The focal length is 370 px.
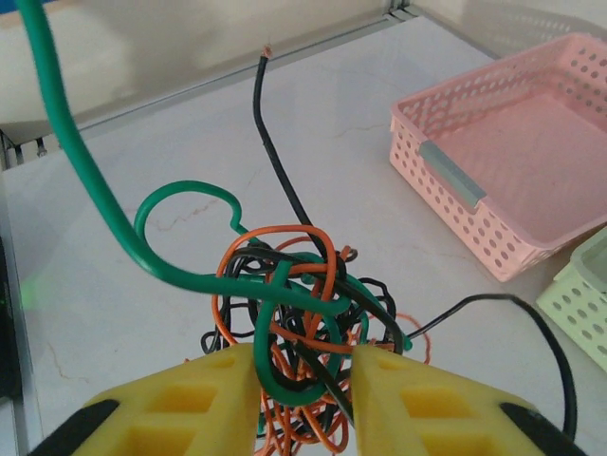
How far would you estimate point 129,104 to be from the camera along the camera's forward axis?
0.613 metres

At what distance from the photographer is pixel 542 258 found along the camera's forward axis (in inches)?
13.62

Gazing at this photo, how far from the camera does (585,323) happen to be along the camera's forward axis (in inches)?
11.87

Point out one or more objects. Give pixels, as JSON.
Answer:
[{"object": "long green strand", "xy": [82, 165]}]

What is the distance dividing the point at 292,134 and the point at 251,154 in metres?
0.062

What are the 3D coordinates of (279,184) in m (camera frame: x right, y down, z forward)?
(-0.027, -0.052, 0.446)

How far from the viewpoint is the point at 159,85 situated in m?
0.617

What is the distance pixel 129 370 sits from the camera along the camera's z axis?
1.082ft

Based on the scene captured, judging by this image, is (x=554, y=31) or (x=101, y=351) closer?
(x=101, y=351)

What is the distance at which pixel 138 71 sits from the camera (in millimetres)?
583

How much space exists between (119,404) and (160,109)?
1.779 feet

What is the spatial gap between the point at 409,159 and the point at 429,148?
2.27 inches

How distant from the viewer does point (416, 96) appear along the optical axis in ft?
1.318

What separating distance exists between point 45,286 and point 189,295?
0.501 ft

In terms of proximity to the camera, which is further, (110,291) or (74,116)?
(74,116)

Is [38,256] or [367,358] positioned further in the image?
[38,256]

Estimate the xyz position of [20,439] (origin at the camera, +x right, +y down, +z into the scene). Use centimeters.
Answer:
(-22.9, 17.2, 30.2)

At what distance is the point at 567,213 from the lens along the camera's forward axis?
15.75 inches
